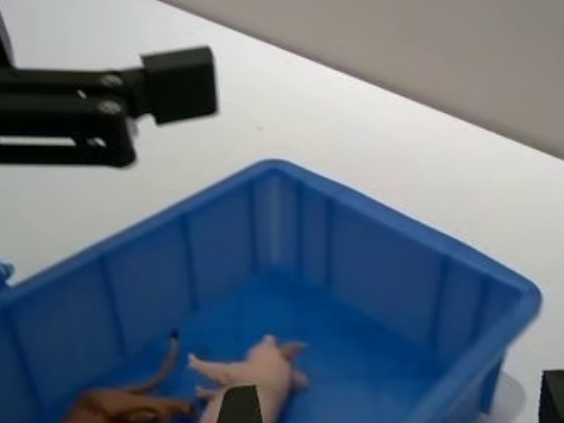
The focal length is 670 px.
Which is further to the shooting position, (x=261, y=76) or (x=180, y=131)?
(x=261, y=76)

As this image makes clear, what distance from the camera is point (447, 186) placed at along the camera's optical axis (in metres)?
0.497

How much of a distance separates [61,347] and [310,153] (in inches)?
10.64

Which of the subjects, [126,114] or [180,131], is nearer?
[126,114]

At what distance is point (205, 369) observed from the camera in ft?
1.034

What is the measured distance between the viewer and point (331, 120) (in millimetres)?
581

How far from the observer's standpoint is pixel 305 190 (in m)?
0.375

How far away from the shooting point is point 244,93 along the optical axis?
0.620m

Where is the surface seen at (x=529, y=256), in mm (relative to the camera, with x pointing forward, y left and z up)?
(428, -165, -30)

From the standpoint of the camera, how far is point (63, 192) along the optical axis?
49.0cm

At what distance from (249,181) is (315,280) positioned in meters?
0.071

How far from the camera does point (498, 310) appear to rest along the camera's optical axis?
0.312 meters

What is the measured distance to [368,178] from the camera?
50.6 centimetres

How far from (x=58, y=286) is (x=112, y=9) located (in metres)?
0.554

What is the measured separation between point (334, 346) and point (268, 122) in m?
0.264

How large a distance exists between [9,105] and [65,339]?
173mm

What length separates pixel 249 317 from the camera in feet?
1.245

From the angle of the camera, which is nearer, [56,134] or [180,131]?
[56,134]

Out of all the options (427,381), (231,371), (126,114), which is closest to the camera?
(126,114)

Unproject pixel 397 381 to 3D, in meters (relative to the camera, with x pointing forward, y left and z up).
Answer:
(0.341, -0.060, -0.089)

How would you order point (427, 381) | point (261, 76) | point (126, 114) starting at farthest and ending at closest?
point (261, 76), point (427, 381), point (126, 114)

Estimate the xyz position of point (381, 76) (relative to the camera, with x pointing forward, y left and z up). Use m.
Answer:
(0.642, -0.097, 0.130)

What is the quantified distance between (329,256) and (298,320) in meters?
0.040
